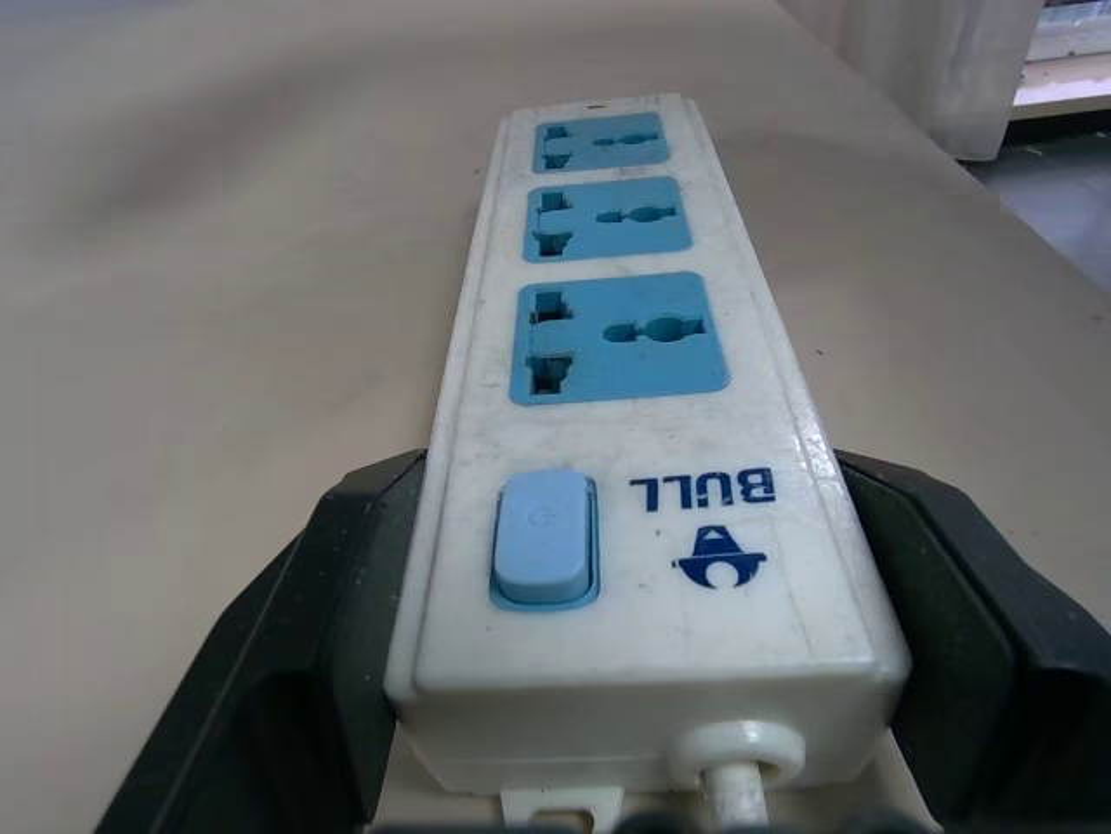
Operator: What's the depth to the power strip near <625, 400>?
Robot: 10.0 centimeters.
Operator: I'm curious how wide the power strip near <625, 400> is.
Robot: 5.7 centimeters.
